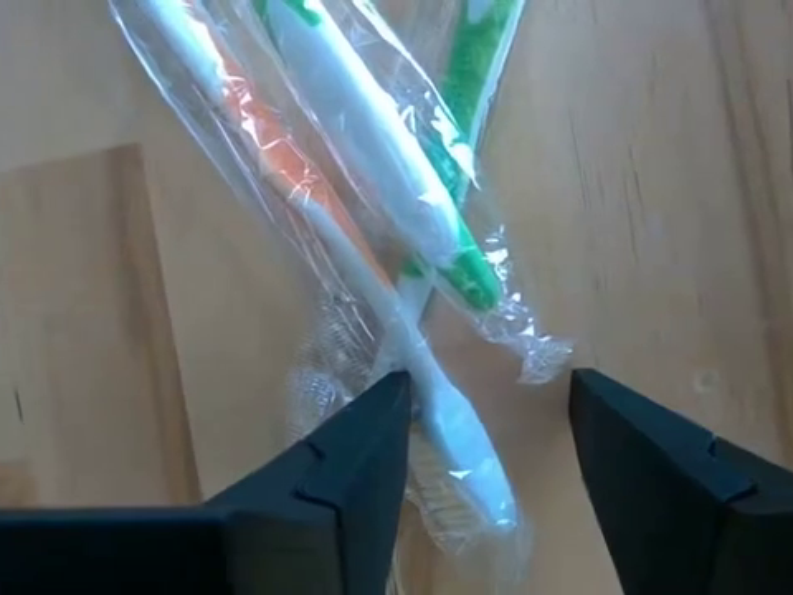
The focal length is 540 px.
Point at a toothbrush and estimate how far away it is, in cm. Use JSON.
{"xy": [336, 88], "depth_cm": 10.5}
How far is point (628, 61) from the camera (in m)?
0.103
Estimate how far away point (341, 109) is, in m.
0.106
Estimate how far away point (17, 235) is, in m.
0.120
